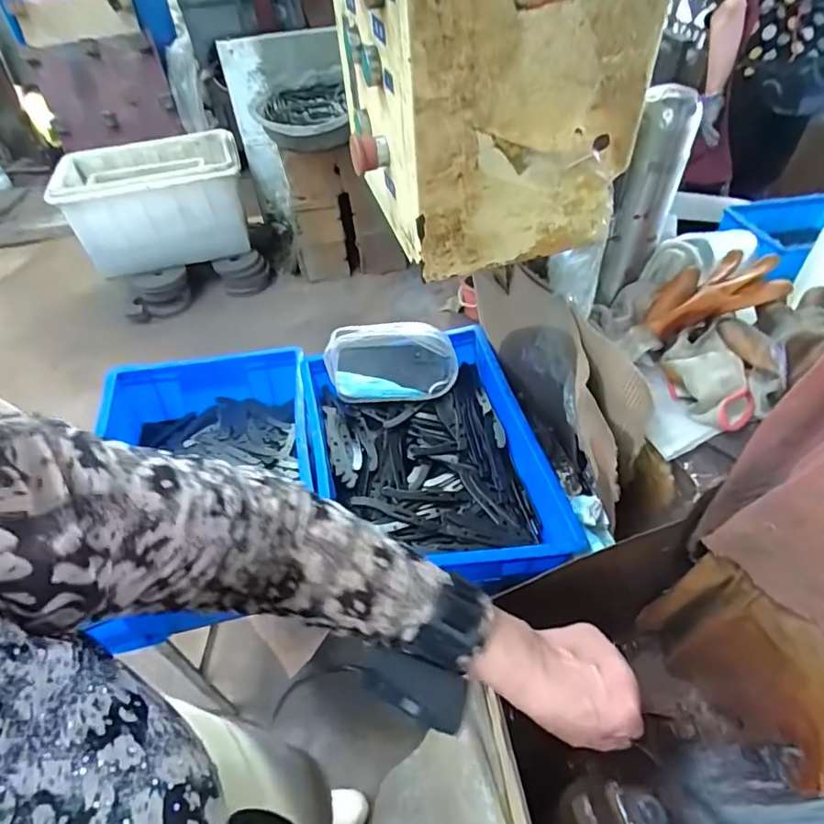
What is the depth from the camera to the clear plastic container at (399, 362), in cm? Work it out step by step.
Opposite edges: (324, 365), (458, 361)
Physical size across the view ≈ 21.2 cm
Size in pixels = √((458 - 324)² + (365 - 361)²) = 134 px
Focal length ≈ 520 px
Distance from the camera = focal length × physical size / size in pixels = 520 × 21.2 / 134 = 82.3 cm
